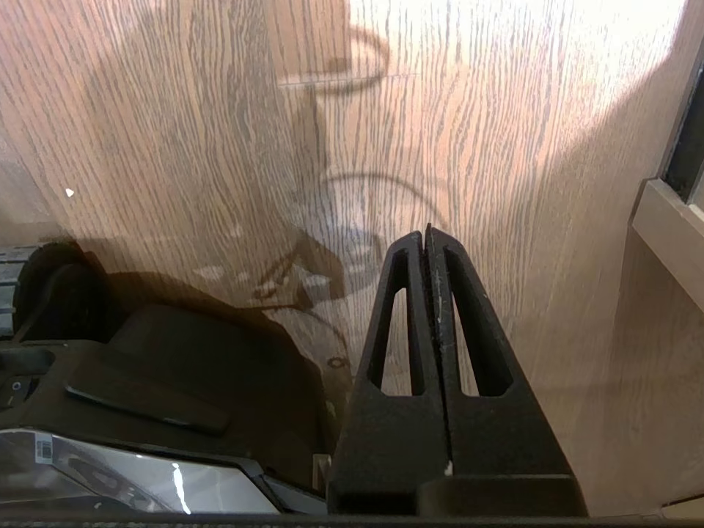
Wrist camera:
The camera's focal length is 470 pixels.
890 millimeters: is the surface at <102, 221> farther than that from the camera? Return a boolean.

false

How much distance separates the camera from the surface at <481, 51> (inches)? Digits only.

15.5

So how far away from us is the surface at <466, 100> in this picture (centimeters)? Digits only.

42.0

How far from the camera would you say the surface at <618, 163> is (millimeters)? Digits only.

464

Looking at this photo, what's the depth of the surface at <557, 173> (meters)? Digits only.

0.468

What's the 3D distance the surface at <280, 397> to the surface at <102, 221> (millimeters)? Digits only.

256

